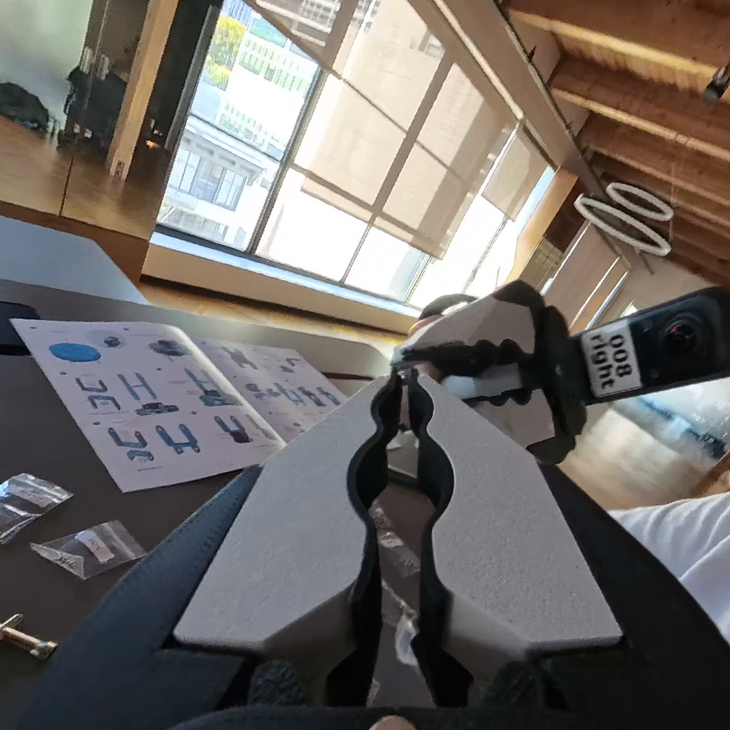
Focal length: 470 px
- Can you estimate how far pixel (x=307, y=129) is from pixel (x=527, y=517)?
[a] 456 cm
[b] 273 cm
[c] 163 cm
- [a]
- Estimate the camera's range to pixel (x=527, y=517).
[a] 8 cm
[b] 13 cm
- [a]
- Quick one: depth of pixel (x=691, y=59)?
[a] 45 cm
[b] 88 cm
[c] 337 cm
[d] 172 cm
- [c]
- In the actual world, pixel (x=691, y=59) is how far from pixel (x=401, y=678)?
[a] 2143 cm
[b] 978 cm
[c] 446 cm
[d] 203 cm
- [c]
